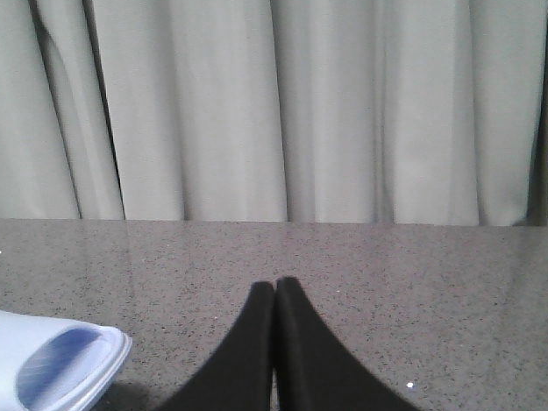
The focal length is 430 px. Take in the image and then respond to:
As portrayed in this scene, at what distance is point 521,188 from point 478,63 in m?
0.205

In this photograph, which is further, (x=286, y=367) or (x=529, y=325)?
(x=529, y=325)

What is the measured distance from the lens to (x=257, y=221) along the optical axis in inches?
27.26

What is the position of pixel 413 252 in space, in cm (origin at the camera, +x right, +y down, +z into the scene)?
(18.7, 6.3, 57.9)

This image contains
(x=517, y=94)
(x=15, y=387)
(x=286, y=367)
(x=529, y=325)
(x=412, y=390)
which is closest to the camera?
(x=286, y=367)

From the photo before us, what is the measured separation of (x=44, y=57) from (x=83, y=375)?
556 mm

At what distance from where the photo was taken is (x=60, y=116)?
0.676 metres

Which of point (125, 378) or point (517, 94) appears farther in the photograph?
point (517, 94)

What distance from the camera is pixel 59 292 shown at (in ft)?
1.664

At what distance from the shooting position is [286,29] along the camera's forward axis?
0.615m

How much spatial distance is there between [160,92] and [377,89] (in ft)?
1.058

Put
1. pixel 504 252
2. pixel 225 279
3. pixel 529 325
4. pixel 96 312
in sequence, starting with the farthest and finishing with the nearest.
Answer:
pixel 504 252 > pixel 225 279 > pixel 96 312 > pixel 529 325

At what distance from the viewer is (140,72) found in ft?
2.045

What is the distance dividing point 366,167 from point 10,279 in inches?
19.94

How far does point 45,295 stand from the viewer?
0.502m

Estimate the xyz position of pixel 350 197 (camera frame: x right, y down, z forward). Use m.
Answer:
(0.120, -0.012, 0.672)

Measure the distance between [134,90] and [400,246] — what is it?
17.48 inches

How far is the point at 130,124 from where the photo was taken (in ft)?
2.132

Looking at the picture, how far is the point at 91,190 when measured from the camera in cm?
70.6

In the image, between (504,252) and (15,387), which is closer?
(15,387)

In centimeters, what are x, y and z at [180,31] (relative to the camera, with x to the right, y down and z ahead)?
(-13.8, -25.6, 62.8)

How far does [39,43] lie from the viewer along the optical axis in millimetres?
650

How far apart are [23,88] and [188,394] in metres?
0.714
